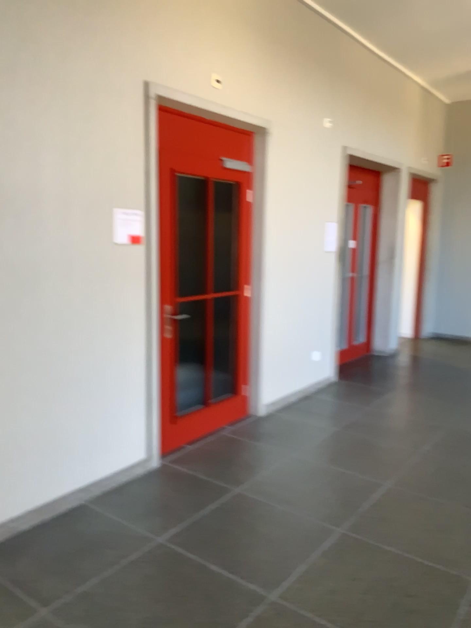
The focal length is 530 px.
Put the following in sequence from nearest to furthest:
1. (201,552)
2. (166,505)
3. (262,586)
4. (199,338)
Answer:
(262,586), (201,552), (166,505), (199,338)

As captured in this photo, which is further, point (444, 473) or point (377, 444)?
point (377, 444)

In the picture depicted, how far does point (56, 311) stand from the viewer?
2867mm

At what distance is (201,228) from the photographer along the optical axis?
13.7 ft

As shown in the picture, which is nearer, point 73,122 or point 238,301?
point 73,122

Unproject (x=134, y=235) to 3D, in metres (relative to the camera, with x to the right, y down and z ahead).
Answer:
(-0.62, -0.44, 3.27)

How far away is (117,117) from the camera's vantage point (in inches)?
121

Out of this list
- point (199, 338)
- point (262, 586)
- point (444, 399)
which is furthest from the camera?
point (444, 399)

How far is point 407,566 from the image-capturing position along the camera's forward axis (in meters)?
2.54

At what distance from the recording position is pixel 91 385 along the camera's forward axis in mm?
3102

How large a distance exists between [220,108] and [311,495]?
268 centimetres

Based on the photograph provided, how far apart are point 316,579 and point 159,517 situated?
36.7 inches

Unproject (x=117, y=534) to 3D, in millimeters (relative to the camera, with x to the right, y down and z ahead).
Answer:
(-606, 1182, 2744)

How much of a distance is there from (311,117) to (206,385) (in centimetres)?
260

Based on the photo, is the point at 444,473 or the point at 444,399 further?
the point at 444,399

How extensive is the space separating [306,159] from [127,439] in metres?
2.95

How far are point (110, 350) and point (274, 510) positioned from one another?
1344mm

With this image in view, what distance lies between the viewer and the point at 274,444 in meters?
3.99

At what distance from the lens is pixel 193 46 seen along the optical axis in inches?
139

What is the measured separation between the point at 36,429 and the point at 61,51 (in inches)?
78.3

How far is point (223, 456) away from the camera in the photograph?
3744 millimetres

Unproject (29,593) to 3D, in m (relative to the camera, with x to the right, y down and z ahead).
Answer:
(-0.89, 1.25, 2.31)

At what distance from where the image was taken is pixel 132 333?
3344 mm
